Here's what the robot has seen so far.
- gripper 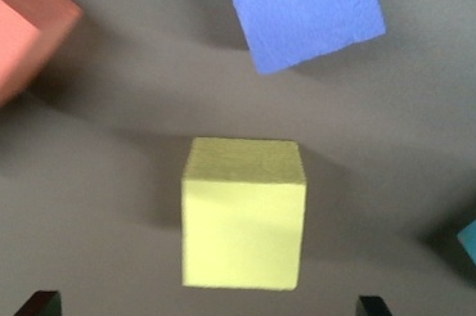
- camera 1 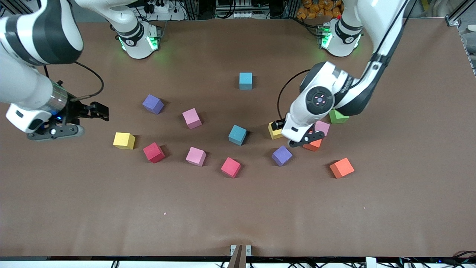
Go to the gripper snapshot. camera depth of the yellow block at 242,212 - 10 inches.
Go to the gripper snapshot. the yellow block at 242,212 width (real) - 2 inches.
